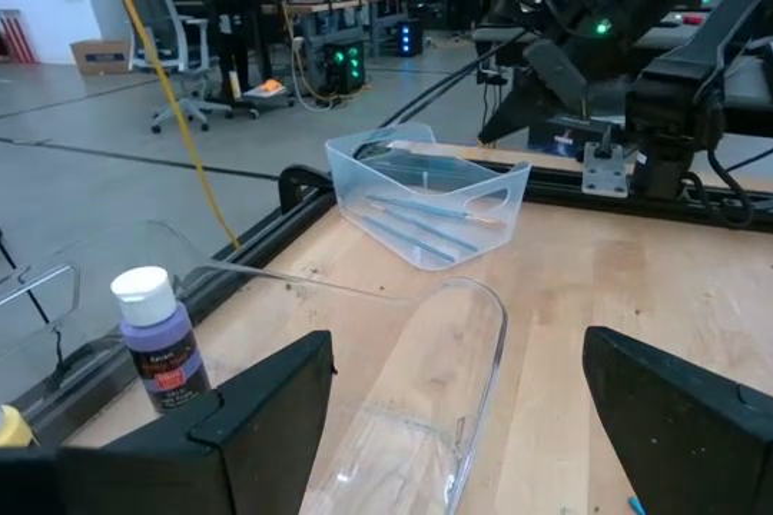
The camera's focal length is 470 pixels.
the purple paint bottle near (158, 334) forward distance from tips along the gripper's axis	4.8 inches
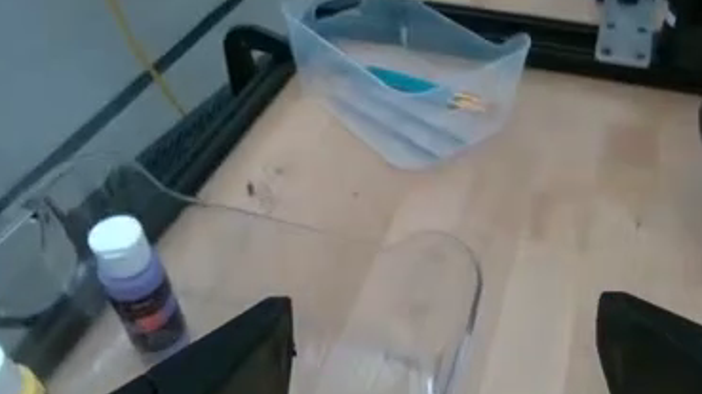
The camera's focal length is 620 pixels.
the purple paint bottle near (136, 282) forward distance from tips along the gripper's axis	7.8 inches
